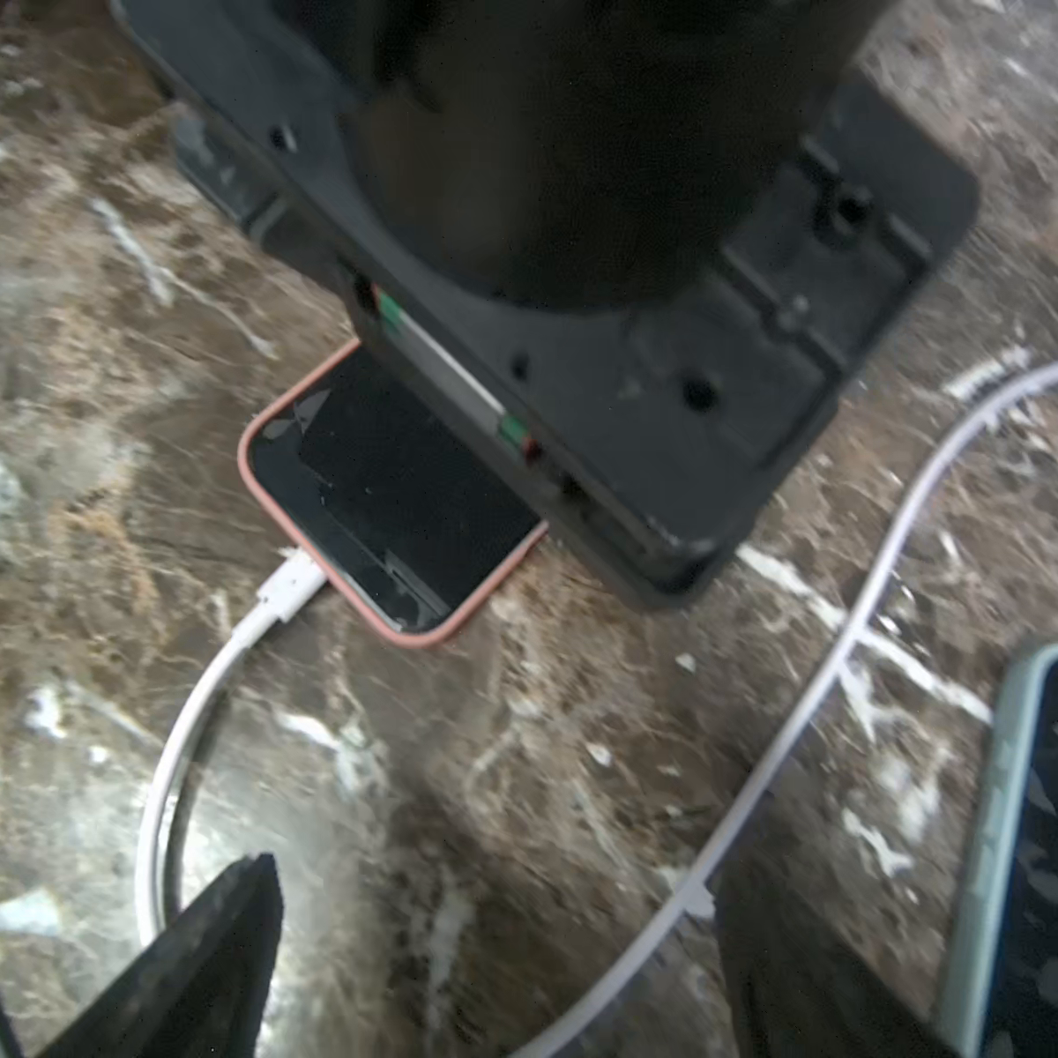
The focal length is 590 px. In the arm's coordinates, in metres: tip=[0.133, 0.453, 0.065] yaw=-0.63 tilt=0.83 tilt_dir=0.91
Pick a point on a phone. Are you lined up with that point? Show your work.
Phone: at (413, 526)
Going straight down, the gripper lands at: (484, 849)
Offset right in the image ~ -0.020 m
Offset up in the image ~ 0.072 m
Image right, in the arm's axes = (cos(yaw), sin(yaw)) = (cos(-0.63), sin(-0.63)) = (0.808, -0.589)
Image up, in the arm's axes = (-sin(yaw), cos(yaw)) = (0.589, 0.808)
Move = offset right * image right + offset up * image up = -0.020 * (0.808, -0.589) + 0.072 * (0.589, 0.808) = (0.026, 0.070) m
Target = tip + move = (0.133, 0.453) + (0.026, 0.070) = (0.159, 0.523) m
Distance to move = sqrt(0.026**2 + 0.070**2) = 0.075 m
Lined up (within 0.02 m)? 0.075 >= 0.02, so no
